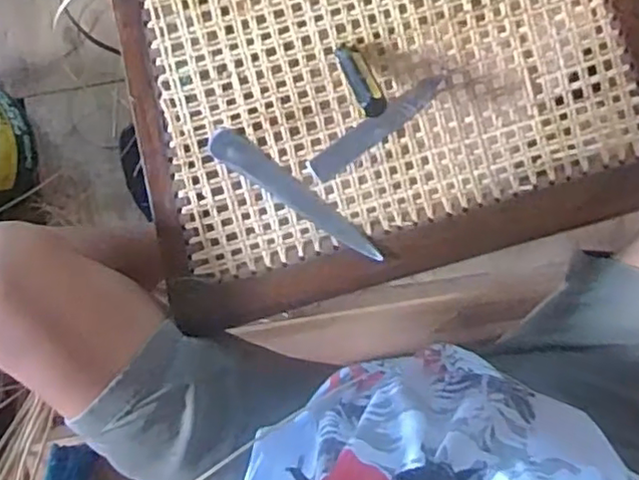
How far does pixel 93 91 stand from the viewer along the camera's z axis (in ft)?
3.33

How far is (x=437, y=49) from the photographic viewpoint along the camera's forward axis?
1.802ft

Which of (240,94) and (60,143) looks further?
(60,143)

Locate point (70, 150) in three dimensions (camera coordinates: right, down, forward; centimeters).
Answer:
(-40.2, -14.5, 103.0)

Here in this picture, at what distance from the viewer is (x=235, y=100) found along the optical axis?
566mm

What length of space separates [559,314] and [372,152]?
0.749 ft

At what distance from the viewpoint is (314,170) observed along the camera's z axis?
1.850 ft

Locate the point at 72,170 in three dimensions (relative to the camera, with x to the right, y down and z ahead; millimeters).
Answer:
(-400, -113, 1033)

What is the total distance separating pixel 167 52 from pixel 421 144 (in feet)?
0.80

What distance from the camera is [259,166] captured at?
56.7cm

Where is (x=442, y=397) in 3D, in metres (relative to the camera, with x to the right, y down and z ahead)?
(0.094, 0.119, 0.477)

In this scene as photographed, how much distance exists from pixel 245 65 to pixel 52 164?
600 millimetres

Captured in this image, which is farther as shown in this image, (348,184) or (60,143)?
(60,143)

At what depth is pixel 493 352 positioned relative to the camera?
606 millimetres

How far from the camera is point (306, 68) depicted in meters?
0.56

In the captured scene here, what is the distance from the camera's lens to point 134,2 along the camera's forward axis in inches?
22.36

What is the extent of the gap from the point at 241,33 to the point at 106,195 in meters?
0.56

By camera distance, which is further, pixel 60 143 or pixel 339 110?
pixel 60 143

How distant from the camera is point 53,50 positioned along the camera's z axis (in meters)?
1.05

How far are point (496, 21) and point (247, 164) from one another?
0.823 feet

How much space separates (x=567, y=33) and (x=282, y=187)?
11.06 inches
